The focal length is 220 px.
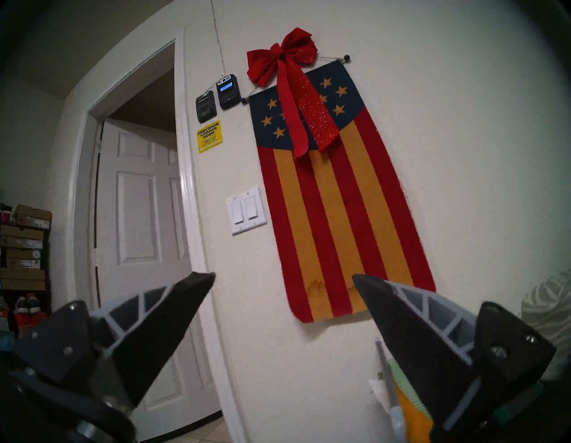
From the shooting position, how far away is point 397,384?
0.26 m

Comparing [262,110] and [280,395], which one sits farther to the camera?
[262,110]

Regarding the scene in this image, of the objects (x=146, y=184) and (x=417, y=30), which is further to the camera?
(x=146, y=184)

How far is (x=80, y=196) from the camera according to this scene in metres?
1.04

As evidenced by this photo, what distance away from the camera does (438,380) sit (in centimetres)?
5.4

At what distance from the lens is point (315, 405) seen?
1.582 feet

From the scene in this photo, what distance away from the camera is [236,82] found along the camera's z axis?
0.75m

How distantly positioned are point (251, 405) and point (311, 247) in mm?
468

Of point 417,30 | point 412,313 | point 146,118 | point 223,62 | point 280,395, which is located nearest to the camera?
point 412,313

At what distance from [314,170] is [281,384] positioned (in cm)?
57.2

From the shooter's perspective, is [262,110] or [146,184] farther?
[146,184]

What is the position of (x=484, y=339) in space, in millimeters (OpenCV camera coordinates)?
(53, 31, 45)

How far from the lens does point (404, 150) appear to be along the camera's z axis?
0.54 meters

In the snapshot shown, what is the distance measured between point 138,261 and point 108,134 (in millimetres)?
873

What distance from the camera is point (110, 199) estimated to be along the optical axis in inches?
45.57

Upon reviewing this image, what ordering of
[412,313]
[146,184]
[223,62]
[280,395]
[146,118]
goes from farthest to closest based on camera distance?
[146,118], [146,184], [223,62], [280,395], [412,313]

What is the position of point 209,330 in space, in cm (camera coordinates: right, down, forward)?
(-21.4, 31.6, 59.6)

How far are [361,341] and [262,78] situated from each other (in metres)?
0.83

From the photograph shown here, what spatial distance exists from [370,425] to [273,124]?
864mm

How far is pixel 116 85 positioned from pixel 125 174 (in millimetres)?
553

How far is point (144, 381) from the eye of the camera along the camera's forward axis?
0.203 feet

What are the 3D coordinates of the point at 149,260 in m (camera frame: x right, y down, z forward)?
(-0.795, 0.236, 1.216)

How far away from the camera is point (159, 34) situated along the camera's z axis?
3.487 feet
